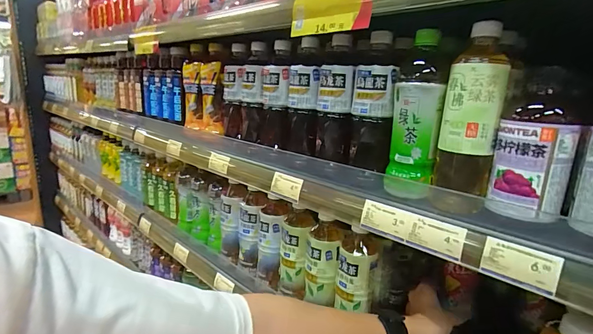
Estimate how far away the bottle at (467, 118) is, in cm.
39.0
